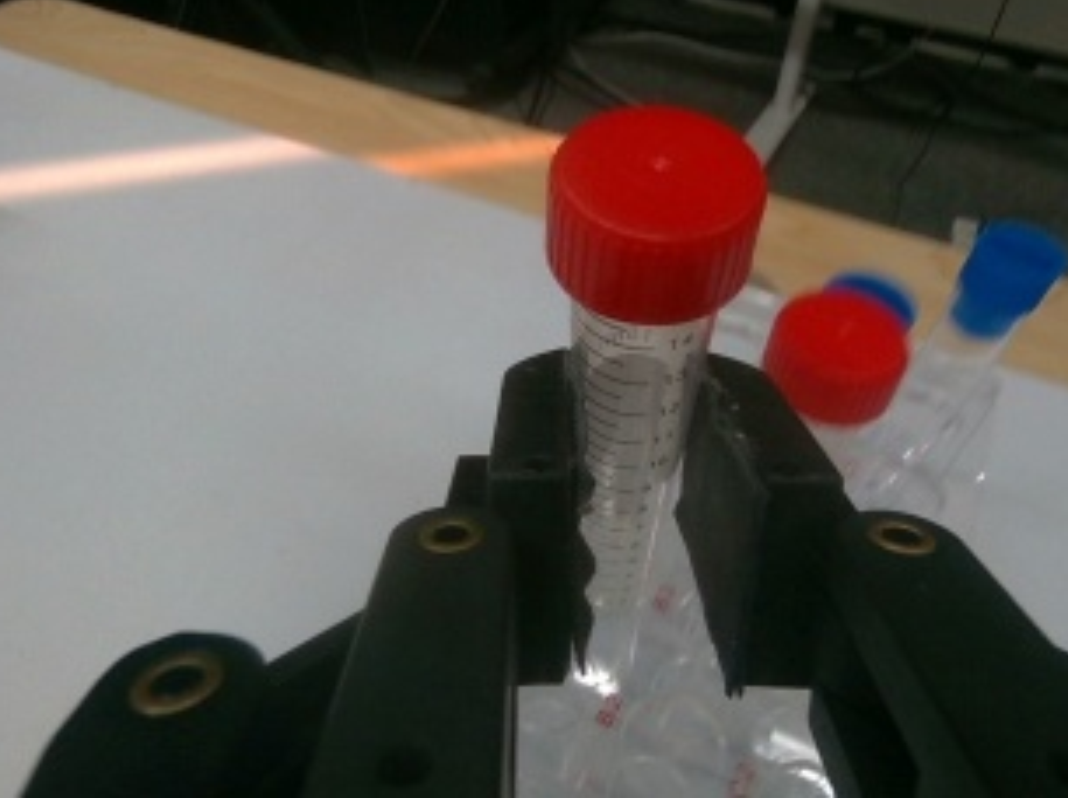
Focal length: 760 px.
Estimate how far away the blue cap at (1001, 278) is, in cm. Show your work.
Actual size ~ 2.3 cm
Endpoints: (964, 326), (1040, 229)
Size in the image = sqrt((1040 - 964)**2 + (326 - 229)**2) = 123 px
Distance = focal length * actual size / size in the image = 760 * 2.3 / 123 = 14.2 cm
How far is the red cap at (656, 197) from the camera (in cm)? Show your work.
Actual size ~ 1.7 cm
Endpoints: (648, 323), (663, 107)
Size in the image = sqrt((663 - 648)**2 + (323 - 107)**2) = 217 px
Distance = focal length * actual size / size in the image = 760 * 1.7 / 217 = 6.0 cm
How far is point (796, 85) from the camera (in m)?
1.546
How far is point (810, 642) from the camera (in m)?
0.078
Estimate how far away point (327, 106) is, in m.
0.448
